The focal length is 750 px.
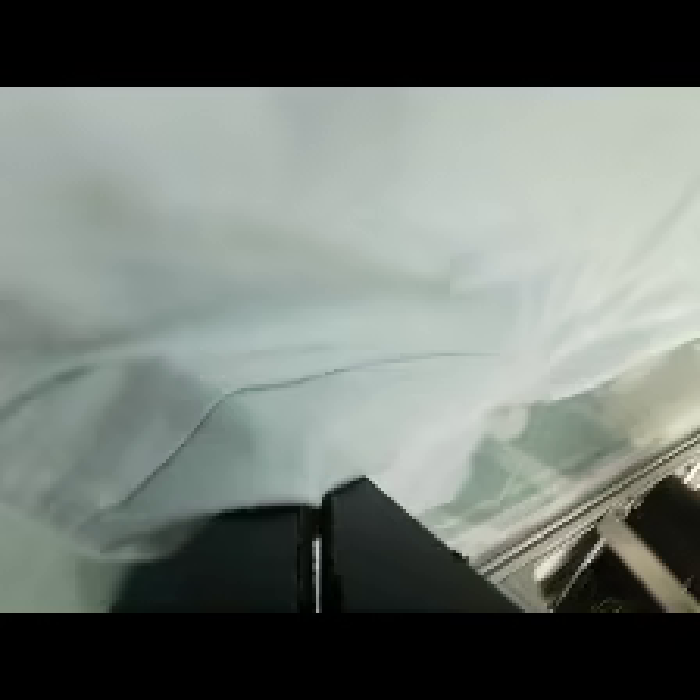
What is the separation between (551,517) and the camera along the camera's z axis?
0.523m

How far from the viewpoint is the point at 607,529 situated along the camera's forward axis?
62.3 centimetres

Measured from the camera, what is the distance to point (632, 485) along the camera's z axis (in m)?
0.618

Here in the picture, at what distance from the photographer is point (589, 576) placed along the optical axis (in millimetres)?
649

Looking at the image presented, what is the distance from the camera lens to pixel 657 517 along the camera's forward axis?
0.631 m

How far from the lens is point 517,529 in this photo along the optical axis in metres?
0.483

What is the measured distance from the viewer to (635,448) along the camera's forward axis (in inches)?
22.68

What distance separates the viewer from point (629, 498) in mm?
627

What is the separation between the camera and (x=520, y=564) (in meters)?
0.529

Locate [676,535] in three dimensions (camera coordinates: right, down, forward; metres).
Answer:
(0.286, 0.143, 0.614)
